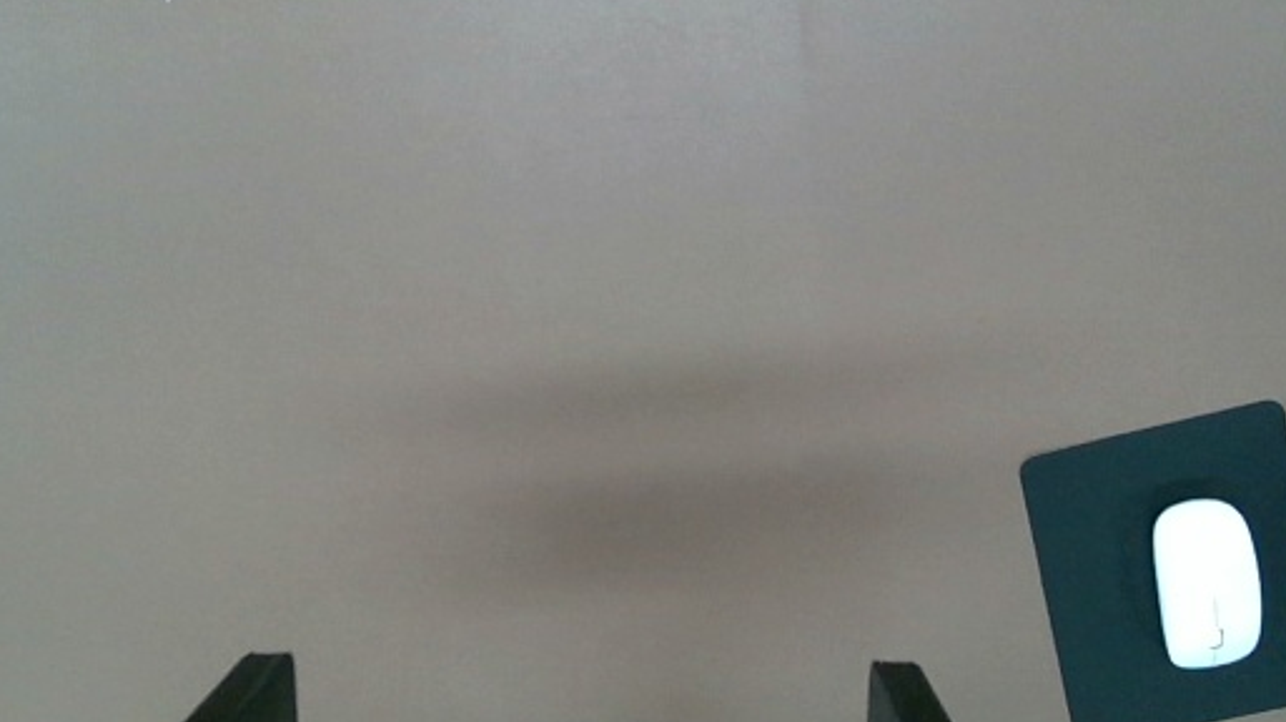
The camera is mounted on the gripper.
Q: What's the grasp width for the mouse at (1204, 555)? A rough figure will do. Spell it out.
A: six centimetres
